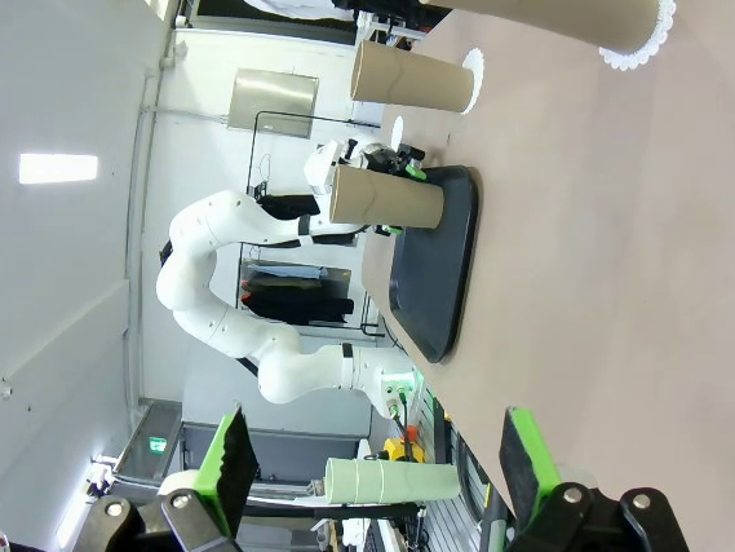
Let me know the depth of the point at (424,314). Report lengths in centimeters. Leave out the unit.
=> 69.6
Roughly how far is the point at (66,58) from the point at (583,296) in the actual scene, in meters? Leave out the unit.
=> 3.296
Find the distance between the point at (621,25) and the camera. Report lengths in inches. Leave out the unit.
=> 9.9
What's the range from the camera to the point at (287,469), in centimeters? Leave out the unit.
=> 481.9
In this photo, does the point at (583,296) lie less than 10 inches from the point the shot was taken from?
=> No
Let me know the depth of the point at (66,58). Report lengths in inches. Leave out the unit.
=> 94.1
